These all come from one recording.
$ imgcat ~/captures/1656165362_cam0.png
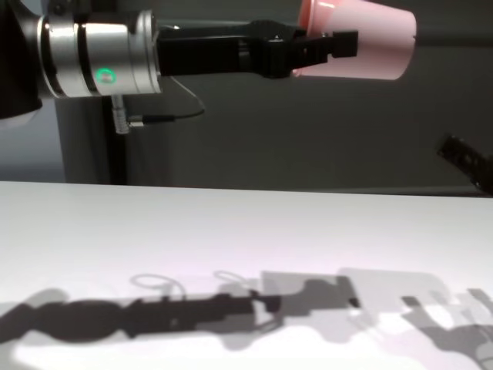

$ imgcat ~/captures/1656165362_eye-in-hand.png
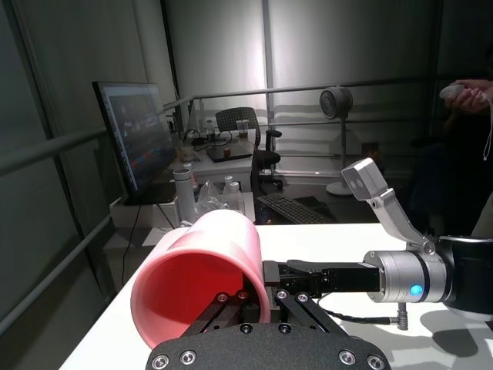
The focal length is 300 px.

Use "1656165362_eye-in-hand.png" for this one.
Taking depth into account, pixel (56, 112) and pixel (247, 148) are 3.3 ft apart.
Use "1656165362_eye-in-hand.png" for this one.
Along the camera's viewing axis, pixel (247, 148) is 6.2 ft out.
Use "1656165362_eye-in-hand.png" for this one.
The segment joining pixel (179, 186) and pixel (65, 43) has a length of 3.0 ft.
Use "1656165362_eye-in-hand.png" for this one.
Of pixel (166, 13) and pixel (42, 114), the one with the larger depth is pixel (166, 13).
